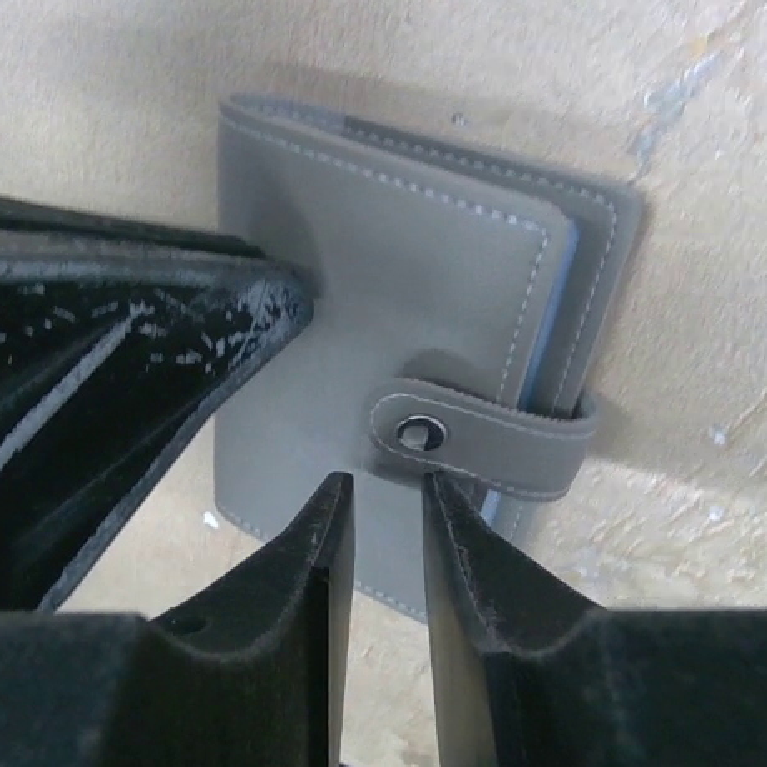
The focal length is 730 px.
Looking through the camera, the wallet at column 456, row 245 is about 4.9 in away.
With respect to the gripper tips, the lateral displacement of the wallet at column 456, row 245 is 0.5 in right.
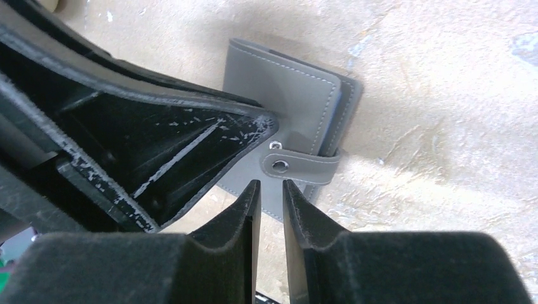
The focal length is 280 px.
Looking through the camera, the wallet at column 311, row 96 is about 5.9 in away.
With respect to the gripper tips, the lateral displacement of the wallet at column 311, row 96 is 0.9 in right.
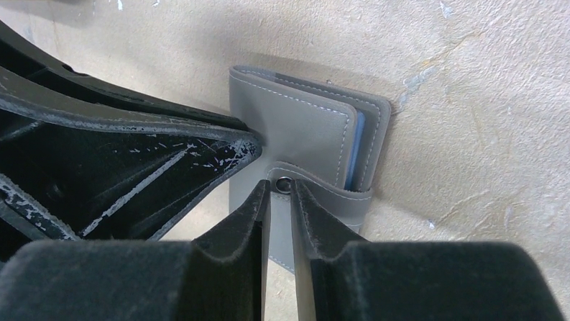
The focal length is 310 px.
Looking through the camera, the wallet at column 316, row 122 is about 5.2 in away.
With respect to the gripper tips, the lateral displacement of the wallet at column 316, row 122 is 0.6 in right.
